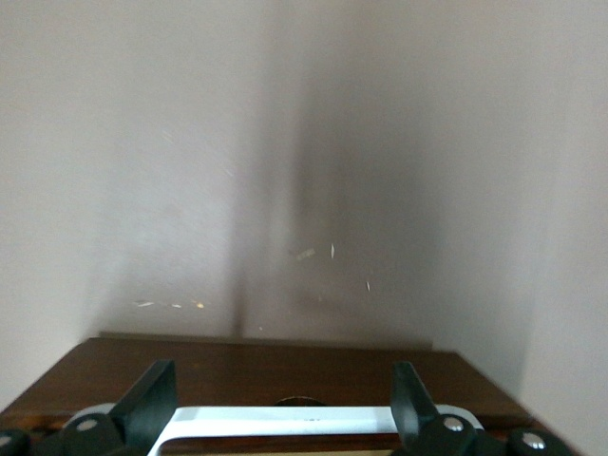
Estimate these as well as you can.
The spot at pixel (x=315, y=88) is less than 20 centimeters from camera, true? Yes or no?
no
Please report the distance between the lens and the spot at pixel (x=96, y=205). No need to be exact.
The depth is 29 centimeters.
Can you tell how far the spot at pixel (x=357, y=93) is from the camera? No need to be exact.
It's roughly 32 centimeters from the lens.
what is distance of the spot at pixel (x=473, y=130) to the camera
No need to be exact.
Approximately 34 centimeters.
Which is closer: the spot at pixel (x=297, y=97), the spot at pixel (x=128, y=424)?
The spot at pixel (x=128, y=424), by the look of it.
